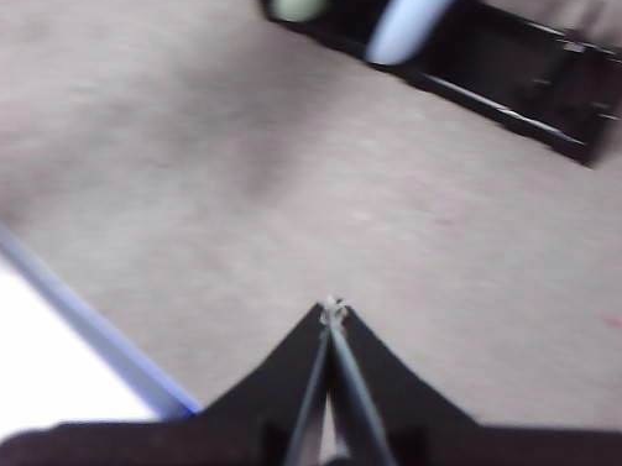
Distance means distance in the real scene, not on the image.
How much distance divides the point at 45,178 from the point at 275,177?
0.852 feet

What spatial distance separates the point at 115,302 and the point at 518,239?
14.83 inches

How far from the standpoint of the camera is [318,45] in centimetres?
61.5

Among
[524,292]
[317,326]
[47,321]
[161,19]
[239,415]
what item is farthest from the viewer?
[161,19]

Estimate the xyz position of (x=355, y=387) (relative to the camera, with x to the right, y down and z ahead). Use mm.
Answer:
(7, 26, 94)

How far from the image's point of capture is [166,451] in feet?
0.183

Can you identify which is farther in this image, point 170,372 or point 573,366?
point 170,372

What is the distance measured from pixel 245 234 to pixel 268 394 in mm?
457

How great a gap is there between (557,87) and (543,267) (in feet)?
0.598

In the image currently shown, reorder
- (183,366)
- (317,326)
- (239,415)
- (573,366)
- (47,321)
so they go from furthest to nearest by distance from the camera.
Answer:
(47,321) > (183,366) > (573,366) > (317,326) > (239,415)

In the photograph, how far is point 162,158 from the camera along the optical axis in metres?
0.598

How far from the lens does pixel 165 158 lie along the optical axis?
597 millimetres

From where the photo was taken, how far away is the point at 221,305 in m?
0.519

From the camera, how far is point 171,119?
61.6 centimetres

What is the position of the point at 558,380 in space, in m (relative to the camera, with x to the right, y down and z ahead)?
(0.193, 0.115, 0.434)

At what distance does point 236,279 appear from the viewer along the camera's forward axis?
526 millimetres

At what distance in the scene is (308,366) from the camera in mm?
98

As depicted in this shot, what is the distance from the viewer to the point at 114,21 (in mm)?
697

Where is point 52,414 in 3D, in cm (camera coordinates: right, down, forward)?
(-22.8, 16.1, 51.5)

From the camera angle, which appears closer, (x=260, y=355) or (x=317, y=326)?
(x=317, y=326)

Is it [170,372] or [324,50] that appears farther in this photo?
[324,50]

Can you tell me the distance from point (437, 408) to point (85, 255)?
543mm

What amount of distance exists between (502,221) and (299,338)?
42.1cm
